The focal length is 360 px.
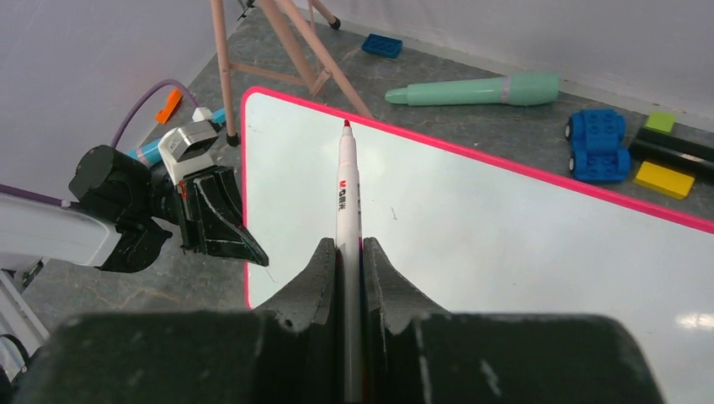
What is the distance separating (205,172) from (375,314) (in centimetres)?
39.0

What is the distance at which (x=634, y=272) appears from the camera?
209 mm

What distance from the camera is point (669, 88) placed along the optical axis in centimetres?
44.1

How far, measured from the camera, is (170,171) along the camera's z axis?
0.395m

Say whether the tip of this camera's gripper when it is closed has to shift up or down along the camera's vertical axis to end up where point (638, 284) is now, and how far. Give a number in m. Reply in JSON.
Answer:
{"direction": "down", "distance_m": 0.030}

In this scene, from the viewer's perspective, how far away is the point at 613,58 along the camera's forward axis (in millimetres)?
450

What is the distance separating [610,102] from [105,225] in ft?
2.128

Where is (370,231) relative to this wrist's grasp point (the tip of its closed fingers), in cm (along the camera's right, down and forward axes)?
(1.5, 0.7, 16.3)

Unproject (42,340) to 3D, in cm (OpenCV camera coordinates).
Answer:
(-49.8, 21.8, 57.4)

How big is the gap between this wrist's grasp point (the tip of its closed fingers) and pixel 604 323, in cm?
11.8

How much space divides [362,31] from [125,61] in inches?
17.46

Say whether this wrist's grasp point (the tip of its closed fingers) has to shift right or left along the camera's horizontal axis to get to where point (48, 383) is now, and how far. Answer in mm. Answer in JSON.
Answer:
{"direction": "left", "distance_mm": 24}

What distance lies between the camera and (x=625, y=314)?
21.8 centimetres

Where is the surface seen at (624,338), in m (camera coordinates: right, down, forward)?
(0.025, 0.013, 0.034)

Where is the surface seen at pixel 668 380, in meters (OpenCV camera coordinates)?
(0.187, 0.105, 0.216)

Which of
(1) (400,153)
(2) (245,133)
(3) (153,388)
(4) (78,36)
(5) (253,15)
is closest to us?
(3) (153,388)

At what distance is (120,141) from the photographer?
2.314 ft

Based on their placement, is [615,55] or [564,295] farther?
[615,55]

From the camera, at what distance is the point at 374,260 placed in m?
0.111

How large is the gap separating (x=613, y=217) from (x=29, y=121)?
31.65 inches

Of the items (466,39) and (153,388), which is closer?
(153,388)

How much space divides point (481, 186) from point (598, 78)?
1.218ft

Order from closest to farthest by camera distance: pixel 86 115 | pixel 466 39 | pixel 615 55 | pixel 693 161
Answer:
1. pixel 693 161
2. pixel 615 55
3. pixel 466 39
4. pixel 86 115

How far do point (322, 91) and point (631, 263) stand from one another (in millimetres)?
490

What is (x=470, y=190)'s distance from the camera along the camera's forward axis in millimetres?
253

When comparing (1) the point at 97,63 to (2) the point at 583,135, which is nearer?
(2) the point at 583,135

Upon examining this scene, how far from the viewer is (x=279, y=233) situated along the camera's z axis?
39.4cm
